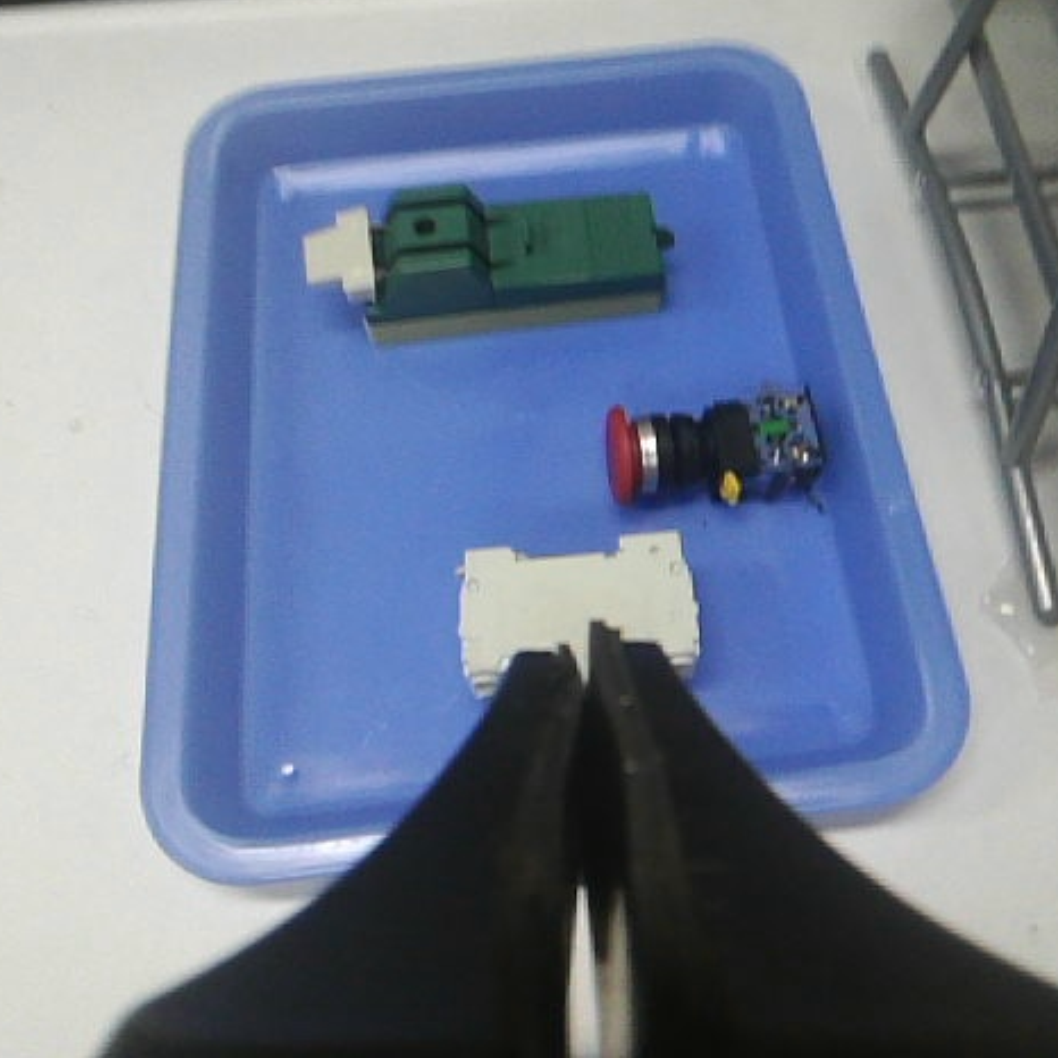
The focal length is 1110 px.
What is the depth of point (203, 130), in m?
0.468
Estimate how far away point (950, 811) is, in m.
0.367
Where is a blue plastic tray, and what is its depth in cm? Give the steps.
Location: (339, 468)
Endpoints: (161, 497), (885, 413)
Size in pixels = sqrt((885 - 161)**2 + (497 - 413)**2) = 729 px
True size ~ 26.0 cm
Depth = focal length * true size / size in pixels = 1110 * 26.0 / 729 = 39.6 cm
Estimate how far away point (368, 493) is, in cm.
42.1
